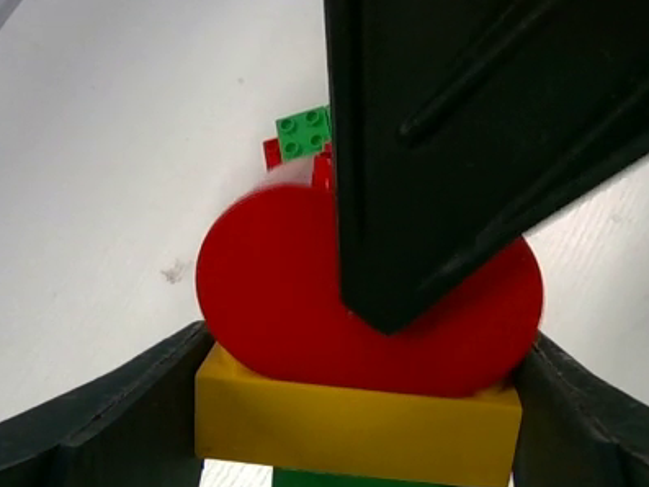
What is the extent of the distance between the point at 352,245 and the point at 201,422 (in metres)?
0.050

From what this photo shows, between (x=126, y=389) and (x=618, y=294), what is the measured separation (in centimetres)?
30.4

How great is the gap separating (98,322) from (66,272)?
0.046 meters

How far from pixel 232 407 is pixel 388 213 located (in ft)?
0.168

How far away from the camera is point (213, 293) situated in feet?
0.379

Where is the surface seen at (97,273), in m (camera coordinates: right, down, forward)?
(-0.150, 0.020, 0.436)

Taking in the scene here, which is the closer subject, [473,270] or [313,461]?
[473,270]

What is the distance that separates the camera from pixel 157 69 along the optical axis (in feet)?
1.552

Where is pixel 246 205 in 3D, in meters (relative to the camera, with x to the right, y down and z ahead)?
(-0.013, -0.006, 0.109)

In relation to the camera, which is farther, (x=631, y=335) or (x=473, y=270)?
(x=631, y=335)

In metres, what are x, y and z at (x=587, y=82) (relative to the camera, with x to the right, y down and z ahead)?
(0.034, -0.021, 0.080)

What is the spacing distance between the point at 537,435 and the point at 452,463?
0.019 meters

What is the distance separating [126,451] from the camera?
9.9 cm

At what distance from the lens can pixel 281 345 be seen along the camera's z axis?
0.117m

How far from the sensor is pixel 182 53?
47.1cm

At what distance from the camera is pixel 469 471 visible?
0.388ft

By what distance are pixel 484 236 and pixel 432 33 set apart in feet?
0.099

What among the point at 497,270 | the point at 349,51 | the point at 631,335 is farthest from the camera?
the point at 631,335

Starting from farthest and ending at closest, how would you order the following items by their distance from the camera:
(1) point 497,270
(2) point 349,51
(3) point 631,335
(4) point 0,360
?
(4) point 0,360, (3) point 631,335, (1) point 497,270, (2) point 349,51

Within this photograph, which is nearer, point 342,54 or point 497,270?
point 342,54

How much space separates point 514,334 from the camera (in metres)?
0.110

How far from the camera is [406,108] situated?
88 mm

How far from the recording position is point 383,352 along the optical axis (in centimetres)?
11.4
